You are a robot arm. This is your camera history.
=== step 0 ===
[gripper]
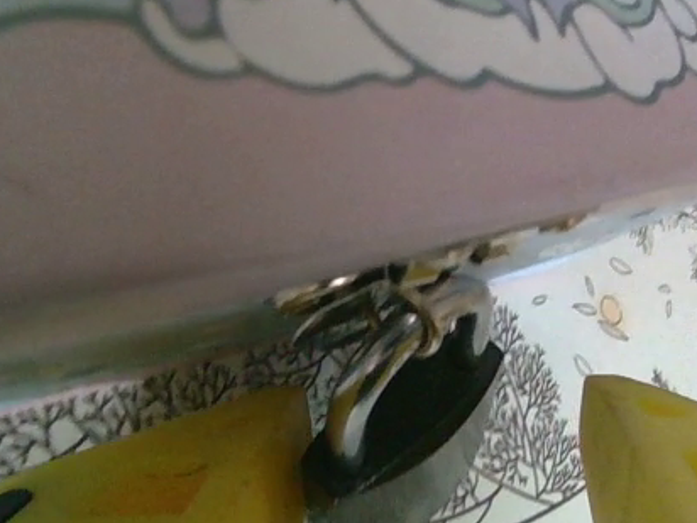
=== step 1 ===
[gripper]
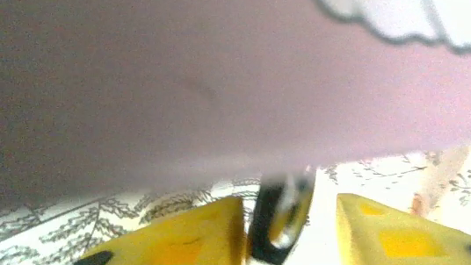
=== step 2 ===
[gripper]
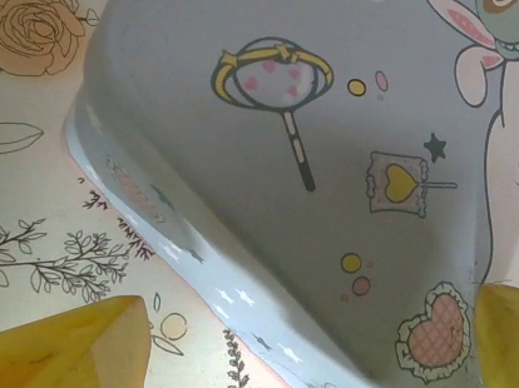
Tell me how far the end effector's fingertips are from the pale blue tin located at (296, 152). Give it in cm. 3.5cm
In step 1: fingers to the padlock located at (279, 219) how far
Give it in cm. 0.4cm
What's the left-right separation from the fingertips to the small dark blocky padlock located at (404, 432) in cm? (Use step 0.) 0.6cm to the left
